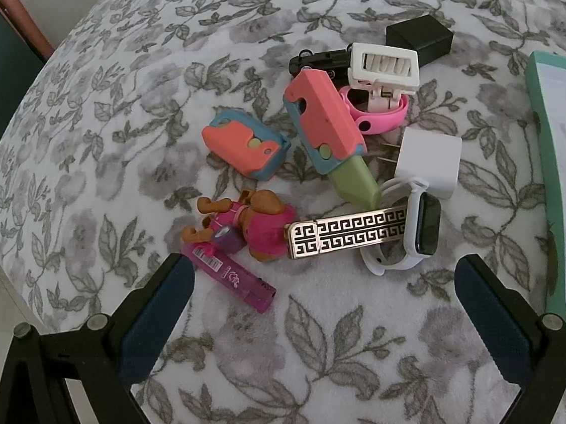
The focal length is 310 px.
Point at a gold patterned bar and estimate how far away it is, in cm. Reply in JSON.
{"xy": [383, 225], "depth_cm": 17.8}
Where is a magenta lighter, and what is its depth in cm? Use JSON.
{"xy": [210, 259], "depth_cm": 20.1}
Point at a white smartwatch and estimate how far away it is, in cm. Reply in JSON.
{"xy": [422, 221], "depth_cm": 16.8}
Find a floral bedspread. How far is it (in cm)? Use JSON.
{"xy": [361, 372], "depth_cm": 16.3}
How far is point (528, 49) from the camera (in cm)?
25.5
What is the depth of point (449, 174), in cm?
18.8
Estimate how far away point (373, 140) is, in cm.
23.5
